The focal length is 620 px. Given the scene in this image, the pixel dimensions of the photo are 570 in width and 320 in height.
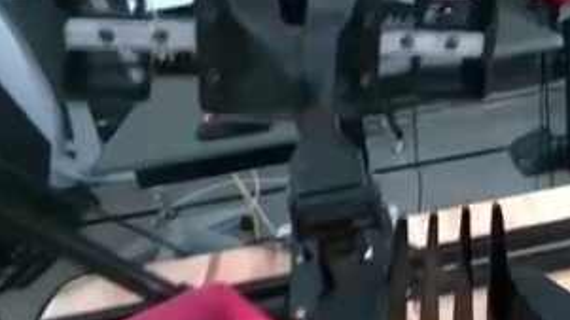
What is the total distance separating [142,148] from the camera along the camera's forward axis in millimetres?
1088

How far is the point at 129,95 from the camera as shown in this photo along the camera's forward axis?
27.6cm

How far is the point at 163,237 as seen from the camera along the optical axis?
2656 mm

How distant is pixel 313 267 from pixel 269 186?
2.296 metres

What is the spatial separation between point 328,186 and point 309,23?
0.363 m

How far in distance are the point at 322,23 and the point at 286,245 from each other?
1.904 ft

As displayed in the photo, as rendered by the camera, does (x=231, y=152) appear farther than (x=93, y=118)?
No

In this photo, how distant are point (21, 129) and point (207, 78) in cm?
317.9

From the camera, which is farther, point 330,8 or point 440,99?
point 440,99

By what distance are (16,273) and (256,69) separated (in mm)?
2809

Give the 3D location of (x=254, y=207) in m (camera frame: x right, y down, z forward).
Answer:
(-0.122, 0.211, 2.783)

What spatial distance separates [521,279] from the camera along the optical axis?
0.091m

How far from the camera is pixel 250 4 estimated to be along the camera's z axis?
0.238 m

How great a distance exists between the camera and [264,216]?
2728 millimetres

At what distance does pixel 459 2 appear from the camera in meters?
0.268

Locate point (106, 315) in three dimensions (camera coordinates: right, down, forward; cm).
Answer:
(-18.7, 16.8, 69.8)

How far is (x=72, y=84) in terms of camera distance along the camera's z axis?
272 millimetres

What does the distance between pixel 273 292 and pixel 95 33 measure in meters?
0.462

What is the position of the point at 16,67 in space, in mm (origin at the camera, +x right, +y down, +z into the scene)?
(-1237, -432, 3171)

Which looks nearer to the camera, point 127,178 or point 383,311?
point 383,311

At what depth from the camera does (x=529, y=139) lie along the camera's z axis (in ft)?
9.387

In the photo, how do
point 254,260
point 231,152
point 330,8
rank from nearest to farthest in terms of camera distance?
point 330,8 < point 254,260 < point 231,152

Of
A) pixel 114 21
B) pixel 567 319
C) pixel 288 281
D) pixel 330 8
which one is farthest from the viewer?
pixel 288 281
